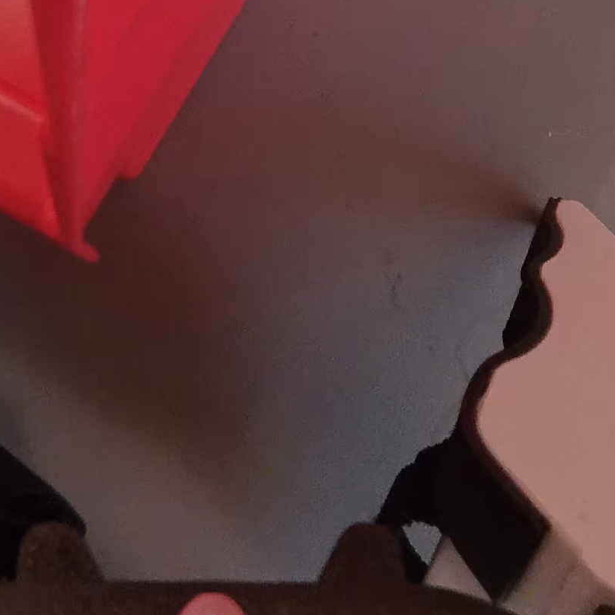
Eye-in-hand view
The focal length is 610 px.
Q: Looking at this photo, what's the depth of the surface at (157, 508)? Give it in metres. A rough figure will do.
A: Roughly 0.13 metres from the viewpoint.
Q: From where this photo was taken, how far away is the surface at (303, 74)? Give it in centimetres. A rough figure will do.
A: The surface at (303, 74) sits about 13 centimetres away.
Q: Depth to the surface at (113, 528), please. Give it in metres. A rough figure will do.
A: 0.13 metres.
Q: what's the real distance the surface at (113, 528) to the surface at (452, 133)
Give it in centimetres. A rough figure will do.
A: Somewhere around 11 centimetres.
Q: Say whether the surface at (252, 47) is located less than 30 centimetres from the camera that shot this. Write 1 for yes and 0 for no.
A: 1
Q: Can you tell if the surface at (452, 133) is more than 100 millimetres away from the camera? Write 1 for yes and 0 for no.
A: 1
